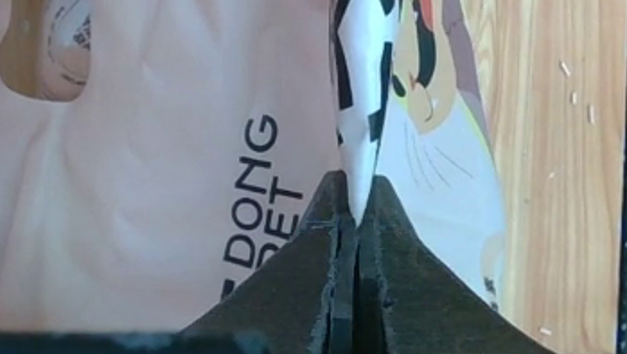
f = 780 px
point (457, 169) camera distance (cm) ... 17.9
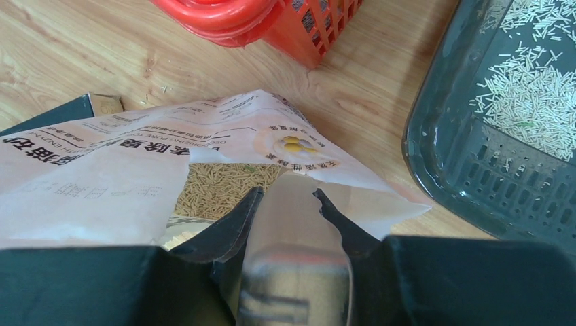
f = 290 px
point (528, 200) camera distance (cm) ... 21.8
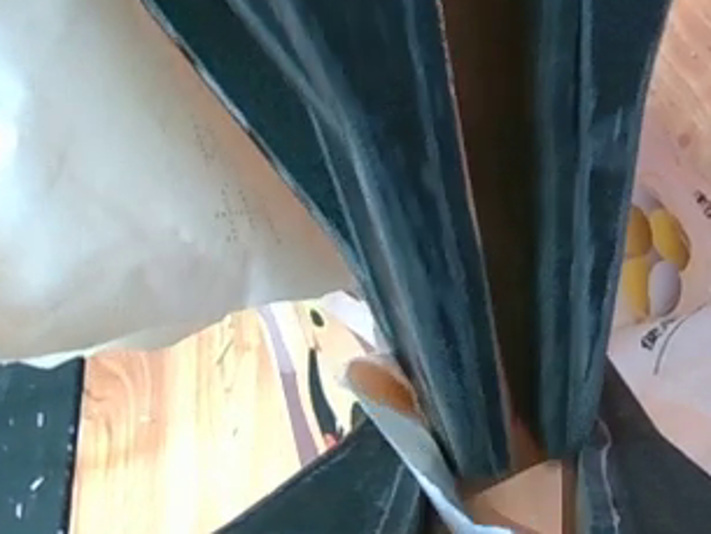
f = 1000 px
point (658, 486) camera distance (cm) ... 8.9
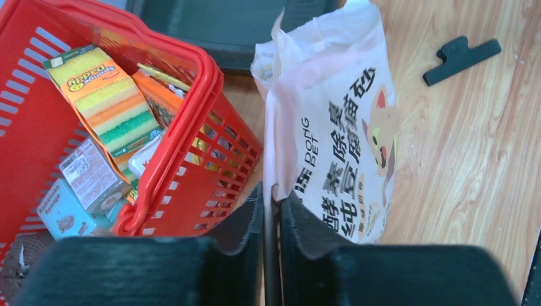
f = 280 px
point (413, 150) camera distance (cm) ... 38.5
